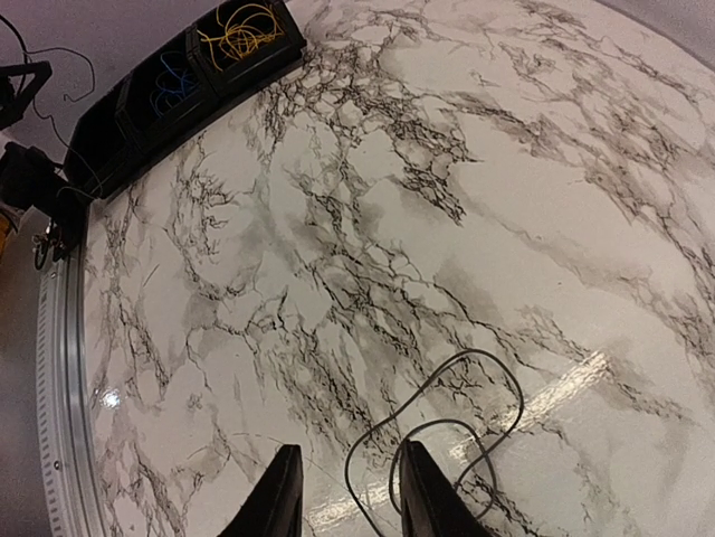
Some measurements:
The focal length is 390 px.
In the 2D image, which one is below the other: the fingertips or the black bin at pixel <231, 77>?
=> The fingertips
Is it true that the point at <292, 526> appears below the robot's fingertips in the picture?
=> Yes
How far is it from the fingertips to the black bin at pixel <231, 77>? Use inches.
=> Approx. 17.0 inches
